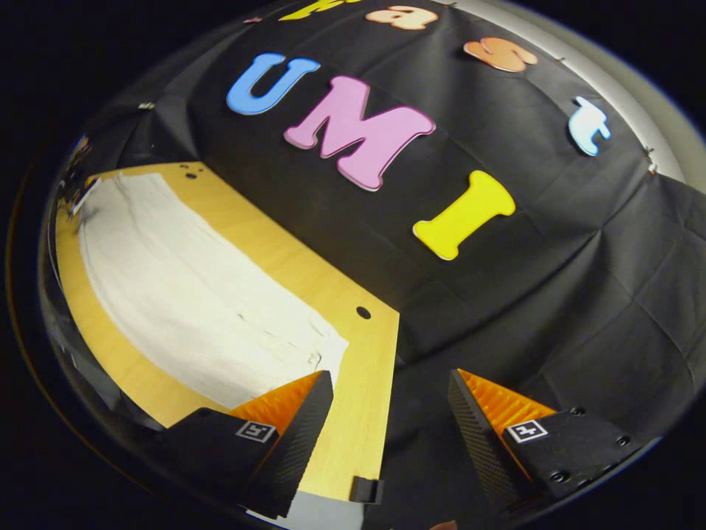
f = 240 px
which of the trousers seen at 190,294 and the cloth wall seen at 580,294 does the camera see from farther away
The cloth wall lies farther out.
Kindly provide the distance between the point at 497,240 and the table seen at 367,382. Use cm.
That's roughly 58.5 centimeters.
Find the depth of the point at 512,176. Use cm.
The depth is 51.6 centimeters.
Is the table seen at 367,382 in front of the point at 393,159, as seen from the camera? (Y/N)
Y
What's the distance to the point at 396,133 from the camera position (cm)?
Roughly 55.7 centimeters from the viewpoint.
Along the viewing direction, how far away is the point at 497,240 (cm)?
It's roughly 62.2 centimeters from the lens.
